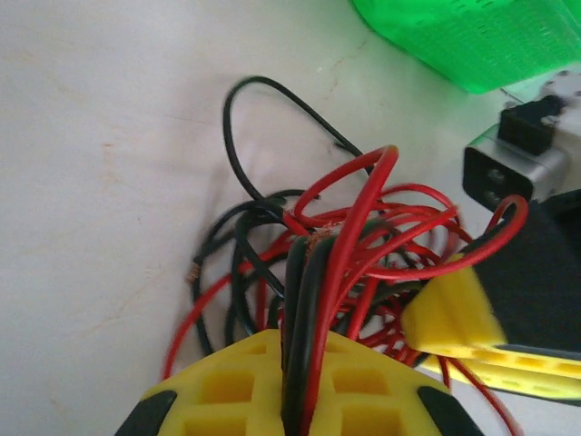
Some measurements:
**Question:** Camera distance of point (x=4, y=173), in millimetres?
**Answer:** The depth is 101 millimetres.

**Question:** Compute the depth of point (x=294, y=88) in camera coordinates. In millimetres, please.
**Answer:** It's 191 millimetres away.

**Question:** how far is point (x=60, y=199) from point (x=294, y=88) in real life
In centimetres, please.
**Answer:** roughly 12.7 centimetres

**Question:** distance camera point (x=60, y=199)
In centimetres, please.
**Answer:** About 10.8 centimetres.

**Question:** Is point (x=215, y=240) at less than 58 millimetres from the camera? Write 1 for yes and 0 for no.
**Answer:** 0

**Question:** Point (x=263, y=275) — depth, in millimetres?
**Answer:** Around 128 millimetres.

